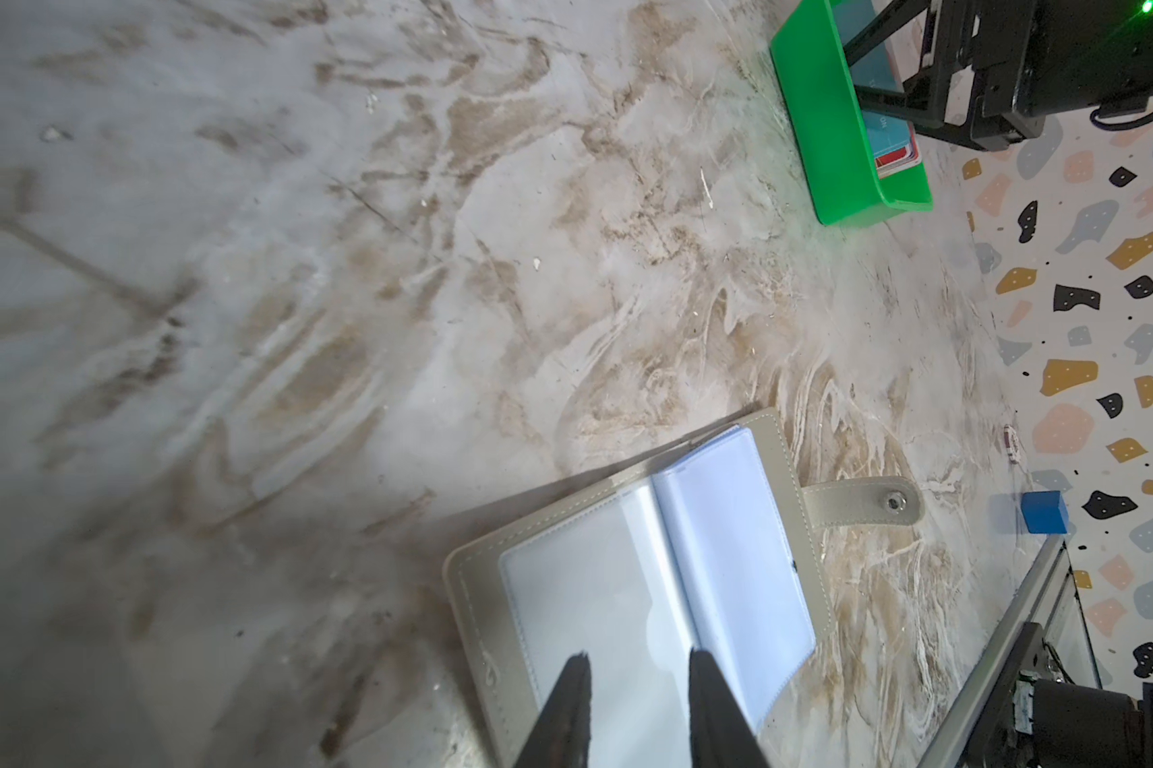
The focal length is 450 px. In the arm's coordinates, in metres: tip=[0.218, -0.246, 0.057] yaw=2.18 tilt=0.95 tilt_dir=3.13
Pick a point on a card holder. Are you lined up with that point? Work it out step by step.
Card holder: at (595, 594)
Spot straight below the gripper: (544, 656)
Gap right in the image ≈ 0.015 m
Gap up in the image ≈ 0.014 m
Image right, in the arm's axes = (cos(yaw), sin(yaw)) = (cos(2.18), sin(2.18)) = (-0.572, 0.820)
Image up, in the arm's axes = (-sin(yaw), cos(yaw)) = (-0.820, -0.572)
Move = gap right × image right + gap up × image up = 0.015 × (-0.572, 0.820) + 0.014 × (-0.820, -0.572) = (-0.020, 0.004) m
New position = tip + move = (0.218, -0.246) + (-0.020, 0.004) = (0.198, -0.242) m
Distance to move = √((-0.020)² + 0.004²) = 0.02040 m
Lined up (within 0.02 m)? 0.02040 ≥ 0.02, so no
